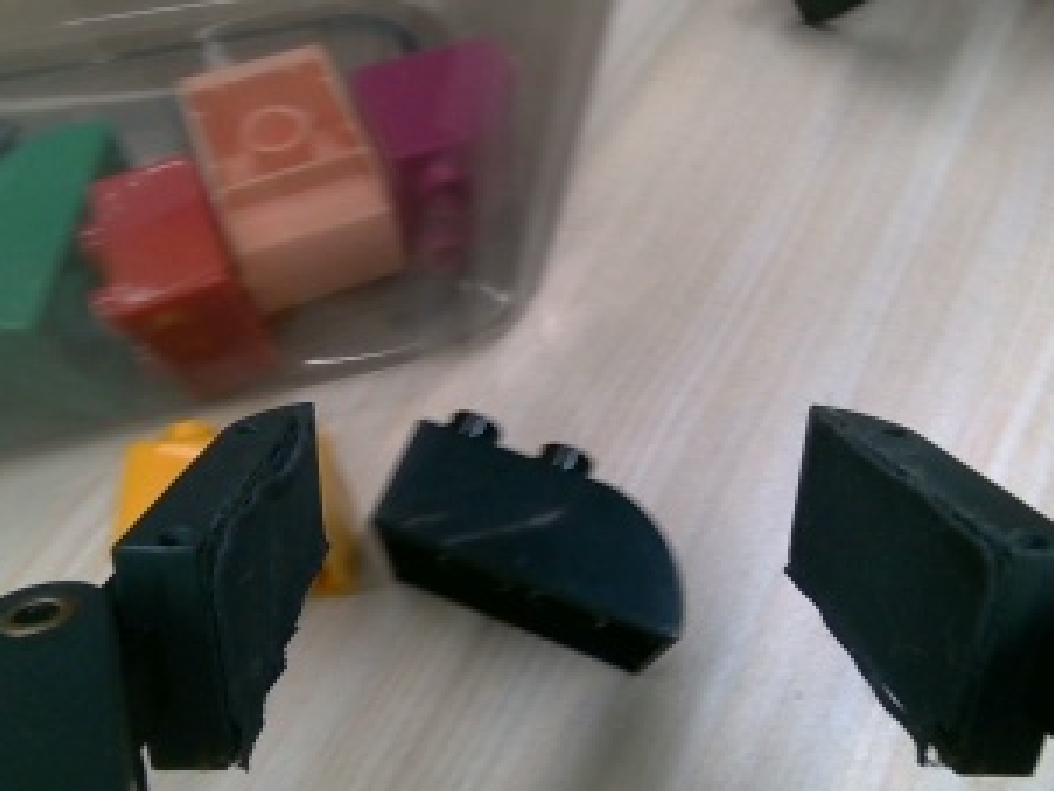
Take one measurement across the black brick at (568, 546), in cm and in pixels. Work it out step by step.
True size ≈ 4.6 cm
Edge pixels: (394, 477), (680, 591)
Size in pixels = √((680 - 394)² + (591 - 477)²) = 308 px
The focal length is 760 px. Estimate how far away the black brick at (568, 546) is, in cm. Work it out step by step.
Distance = focal length × true size / size in pixels = 760 × 4.6 / 308 = 11.4 cm
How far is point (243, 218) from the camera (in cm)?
14.6
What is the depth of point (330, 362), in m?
0.155
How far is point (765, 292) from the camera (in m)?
0.171
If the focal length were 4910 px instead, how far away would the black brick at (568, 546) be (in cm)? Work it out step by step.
Distance = focal length × true size / size in pixels = 4910 × 4.6 / 308 = 73.3 cm
